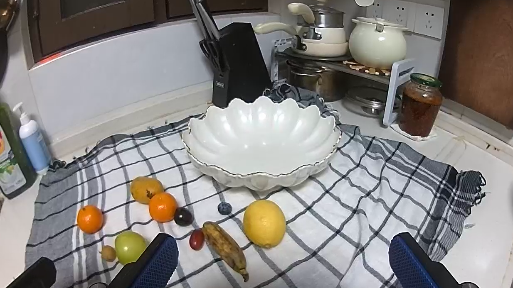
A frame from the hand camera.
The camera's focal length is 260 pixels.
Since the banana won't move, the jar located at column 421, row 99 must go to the left in the image to meet it.
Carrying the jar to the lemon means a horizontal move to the left in the frame.
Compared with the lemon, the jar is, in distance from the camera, farther.
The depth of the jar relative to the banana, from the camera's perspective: farther.
